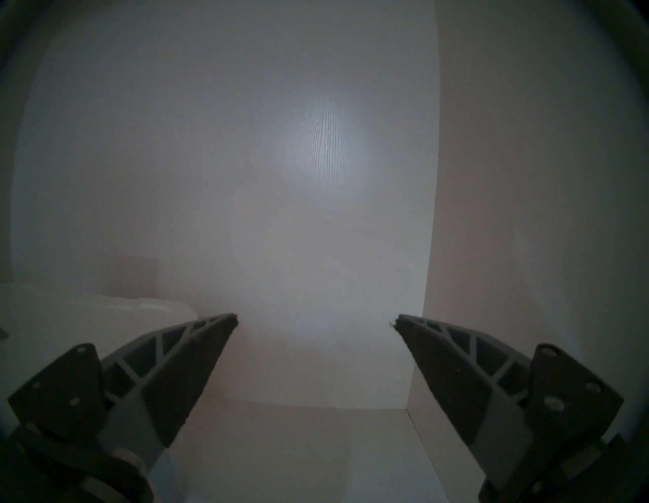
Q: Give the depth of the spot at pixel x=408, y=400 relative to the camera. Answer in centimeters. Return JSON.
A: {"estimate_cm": 44.6}
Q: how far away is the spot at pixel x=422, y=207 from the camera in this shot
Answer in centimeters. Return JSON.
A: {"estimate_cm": 40.9}
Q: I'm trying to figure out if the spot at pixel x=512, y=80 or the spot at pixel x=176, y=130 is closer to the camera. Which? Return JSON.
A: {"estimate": "spot at pixel x=512, y=80"}
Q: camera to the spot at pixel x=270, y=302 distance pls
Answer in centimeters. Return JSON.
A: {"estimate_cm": 42.8}
